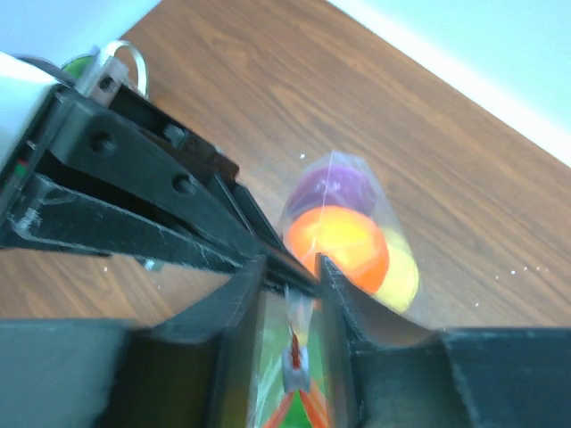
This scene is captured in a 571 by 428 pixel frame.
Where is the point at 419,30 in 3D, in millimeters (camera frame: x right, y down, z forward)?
(171, -254, 467)

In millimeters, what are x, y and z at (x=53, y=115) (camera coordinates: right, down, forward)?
(-84, -36, 121)

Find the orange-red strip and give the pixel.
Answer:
(294,343)

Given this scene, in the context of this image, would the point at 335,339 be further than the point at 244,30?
No

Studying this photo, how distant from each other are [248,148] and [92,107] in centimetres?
37.6

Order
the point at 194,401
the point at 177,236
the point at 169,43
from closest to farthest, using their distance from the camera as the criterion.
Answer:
1. the point at 194,401
2. the point at 177,236
3. the point at 169,43

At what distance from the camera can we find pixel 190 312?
8.6 cm

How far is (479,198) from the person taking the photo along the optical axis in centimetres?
41.8

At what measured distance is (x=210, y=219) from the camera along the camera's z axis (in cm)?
14.8

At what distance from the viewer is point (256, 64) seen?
0.522 m

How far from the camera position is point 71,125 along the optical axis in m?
0.116

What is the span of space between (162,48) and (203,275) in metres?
0.378

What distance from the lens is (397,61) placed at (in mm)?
484

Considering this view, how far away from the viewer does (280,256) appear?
0.528 ft

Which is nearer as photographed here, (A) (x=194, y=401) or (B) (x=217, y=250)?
(A) (x=194, y=401)

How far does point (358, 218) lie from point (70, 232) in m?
0.145

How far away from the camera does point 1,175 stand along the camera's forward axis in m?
0.121

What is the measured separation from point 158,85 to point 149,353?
1.918ft
